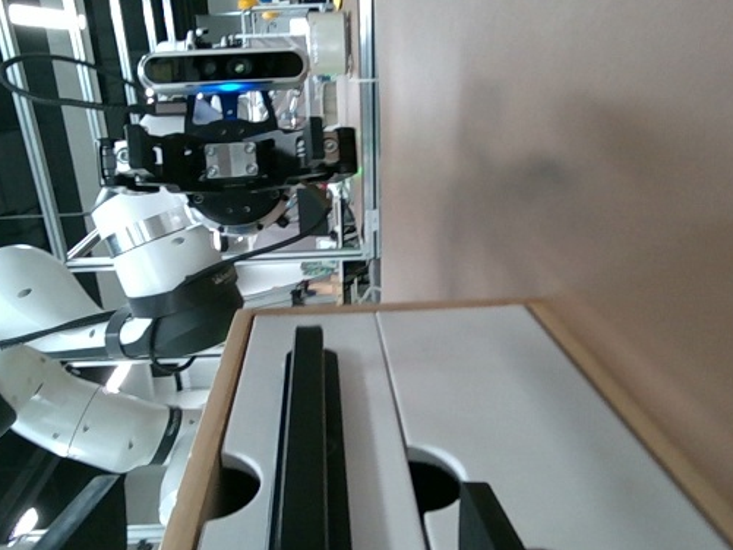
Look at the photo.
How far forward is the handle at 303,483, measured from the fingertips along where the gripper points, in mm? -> 17
